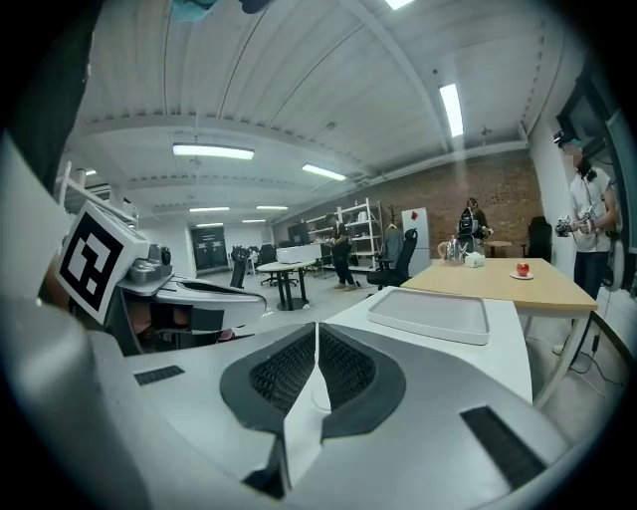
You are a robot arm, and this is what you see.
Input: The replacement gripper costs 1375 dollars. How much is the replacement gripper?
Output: 1375 dollars
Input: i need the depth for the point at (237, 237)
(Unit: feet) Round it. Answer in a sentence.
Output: The estimated depth of the point at (237, 237) from the camera is 19 ft.
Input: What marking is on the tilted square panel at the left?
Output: It has a black and white blocky square marker pattern.
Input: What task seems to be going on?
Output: Tabletop object handling with a gripper
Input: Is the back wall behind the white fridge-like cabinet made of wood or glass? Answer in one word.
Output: Brick
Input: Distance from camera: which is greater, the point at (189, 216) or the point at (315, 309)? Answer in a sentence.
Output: From the camera's viewpoint, the farther of the point at (189, 216) and the point at (315, 309) is the point at (189, 216).
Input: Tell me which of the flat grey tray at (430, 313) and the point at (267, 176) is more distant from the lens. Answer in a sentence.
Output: Of the two, the flat grey tray at (430, 313) and the point at (267, 176), the farther is the point at (267, 176).
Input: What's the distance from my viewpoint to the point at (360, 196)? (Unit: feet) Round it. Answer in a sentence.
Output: The point at (360, 196) appears at a camera distance of 14 ft.
